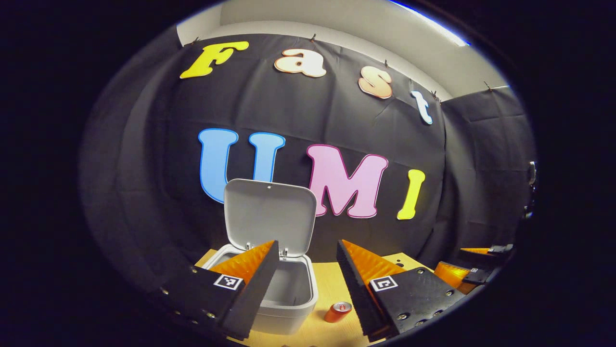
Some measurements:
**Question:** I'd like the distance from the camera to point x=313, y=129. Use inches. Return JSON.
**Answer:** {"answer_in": 21.9}

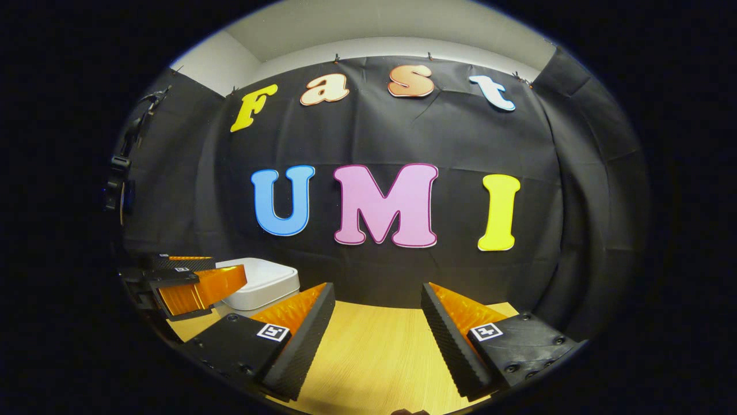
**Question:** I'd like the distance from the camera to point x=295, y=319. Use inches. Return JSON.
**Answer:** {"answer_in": 3.3}

